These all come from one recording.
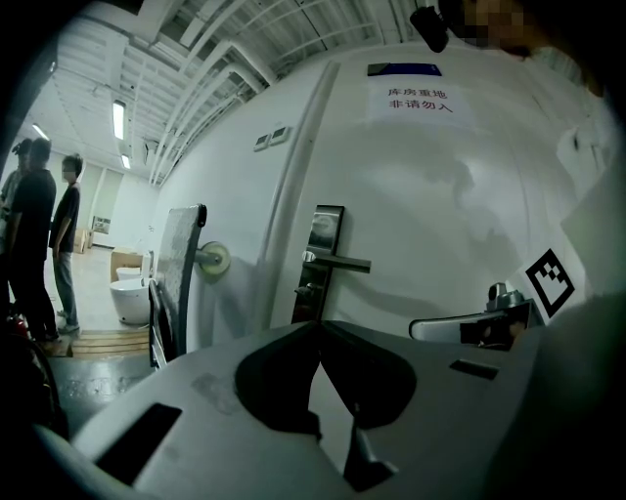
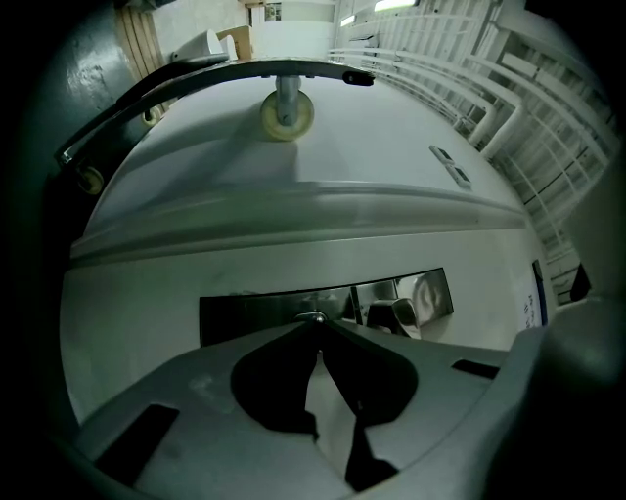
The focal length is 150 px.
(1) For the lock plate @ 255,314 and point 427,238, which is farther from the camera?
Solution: Point 427,238.
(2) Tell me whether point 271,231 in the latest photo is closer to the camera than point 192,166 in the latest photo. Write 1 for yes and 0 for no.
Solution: 1
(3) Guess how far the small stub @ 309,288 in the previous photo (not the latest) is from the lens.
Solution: 32.2 cm.
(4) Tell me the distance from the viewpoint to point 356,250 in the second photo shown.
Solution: 18.3 cm.
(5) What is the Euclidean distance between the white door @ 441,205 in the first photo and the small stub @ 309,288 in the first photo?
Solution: 32.7 cm.
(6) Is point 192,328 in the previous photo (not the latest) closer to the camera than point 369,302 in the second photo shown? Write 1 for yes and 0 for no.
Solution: 0
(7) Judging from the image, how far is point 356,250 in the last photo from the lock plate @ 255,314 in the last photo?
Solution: 13.8 cm.
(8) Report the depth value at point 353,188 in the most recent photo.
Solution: 23.2 cm.
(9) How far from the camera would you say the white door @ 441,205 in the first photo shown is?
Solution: 23.4 cm.
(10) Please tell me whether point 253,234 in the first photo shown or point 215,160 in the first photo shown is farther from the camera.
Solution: Point 215,160 in the first photo shown.
